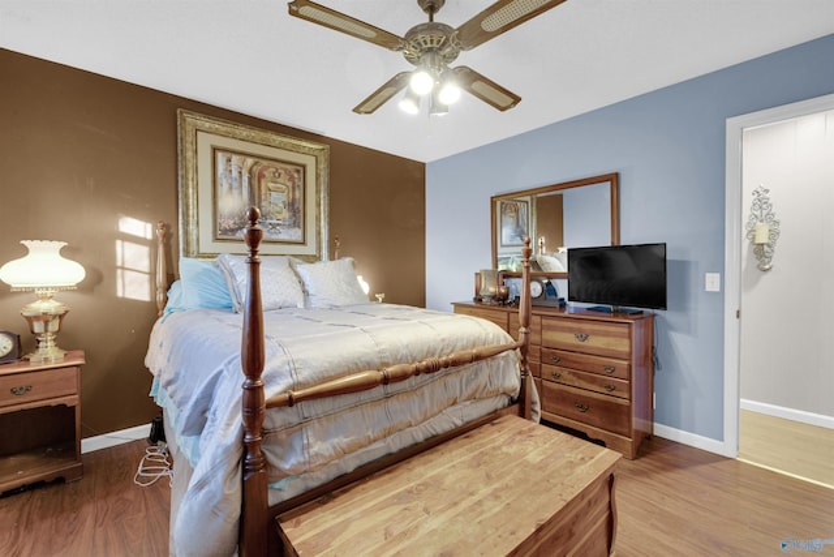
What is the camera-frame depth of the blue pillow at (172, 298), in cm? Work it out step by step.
Edge pixels: (179, 280), (164, 315)
Real span parallel to the image plane ≈ 27.7 cm
Apparent span = √((179 - 164)² + (315 - 280)²) = 38 px
Focal length ≈ 370 px
Distance from the camera = focal length × real span / apparent span = 370 × 27.7 / 38 = 269.7 cm
